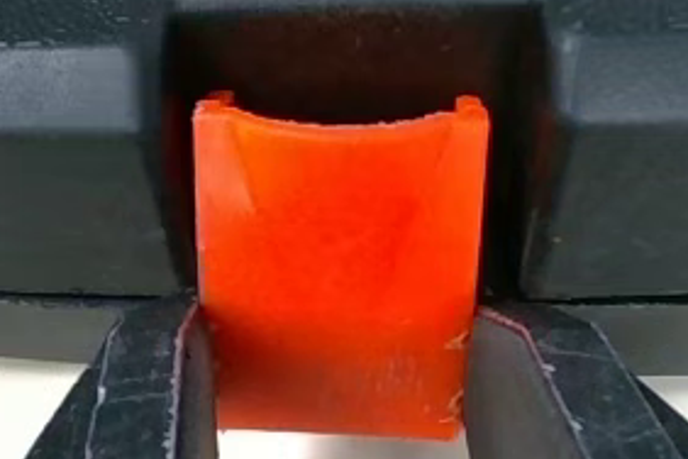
The small orange latch at (335, 230) width? Report lengths in centimeters. No need to be exact. Just the number.
Answer: 3
How far does the camera sit from the small orange latch at (335, 230)? Report lengths in centimeters. No need to be exact. Just the number.
Answer: 10
